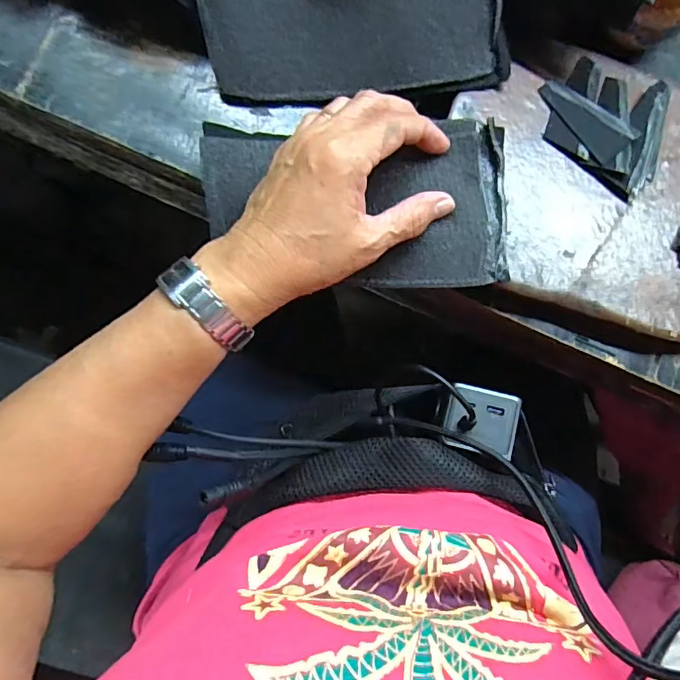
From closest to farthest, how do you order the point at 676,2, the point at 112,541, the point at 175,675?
the point at 175,675 < the point at 676,2 < the point at 112,541

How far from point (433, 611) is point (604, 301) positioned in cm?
22.3

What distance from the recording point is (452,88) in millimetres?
320

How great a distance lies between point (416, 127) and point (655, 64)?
0.708 feet

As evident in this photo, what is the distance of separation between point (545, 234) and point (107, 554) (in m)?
0.463

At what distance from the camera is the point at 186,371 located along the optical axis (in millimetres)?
280

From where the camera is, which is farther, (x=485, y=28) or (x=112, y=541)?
(x=112, y=541)

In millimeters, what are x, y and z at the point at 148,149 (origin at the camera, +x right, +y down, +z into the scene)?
(-114, -115, 324)

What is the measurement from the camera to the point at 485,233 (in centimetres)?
30.3

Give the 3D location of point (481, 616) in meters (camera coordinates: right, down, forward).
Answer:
(0.064, 0.123, 0.212)

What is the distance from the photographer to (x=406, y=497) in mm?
298

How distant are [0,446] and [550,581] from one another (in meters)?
0.281

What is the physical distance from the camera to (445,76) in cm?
31.5

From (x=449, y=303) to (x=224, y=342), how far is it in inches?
6.35

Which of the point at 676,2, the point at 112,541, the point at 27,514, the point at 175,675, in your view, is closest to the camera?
the point at 175,675

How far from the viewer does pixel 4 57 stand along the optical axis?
12.67 inches

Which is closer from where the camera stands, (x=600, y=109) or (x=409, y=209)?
(x=409, y=209)

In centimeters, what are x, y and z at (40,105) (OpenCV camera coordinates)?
(-17.5, -13.8, 32.3)

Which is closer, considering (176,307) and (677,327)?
(176,307)

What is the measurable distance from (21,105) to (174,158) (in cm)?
9.5

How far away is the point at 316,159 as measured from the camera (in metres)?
0.263

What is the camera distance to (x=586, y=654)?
0.192 metres

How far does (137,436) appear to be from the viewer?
0.280m
